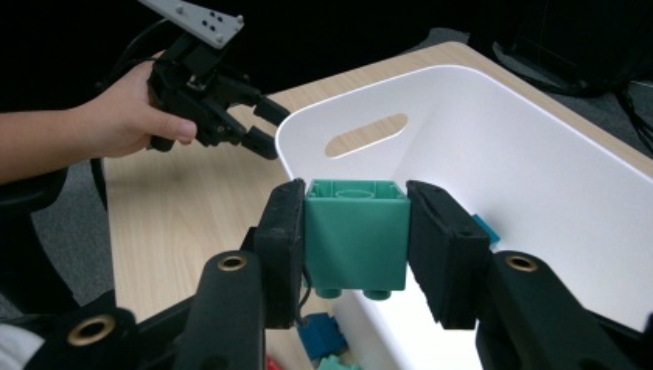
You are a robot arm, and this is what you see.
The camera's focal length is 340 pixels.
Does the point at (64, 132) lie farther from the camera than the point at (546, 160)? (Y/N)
Y
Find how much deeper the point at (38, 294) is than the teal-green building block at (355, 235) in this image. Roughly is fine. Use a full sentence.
The front-to-back separation from the teal-green building block at (355, 235) back to the point at (38, 294) is 33 cm.
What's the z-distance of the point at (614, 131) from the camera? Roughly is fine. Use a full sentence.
The point at (614, 131) sits 137 cm from the camera.
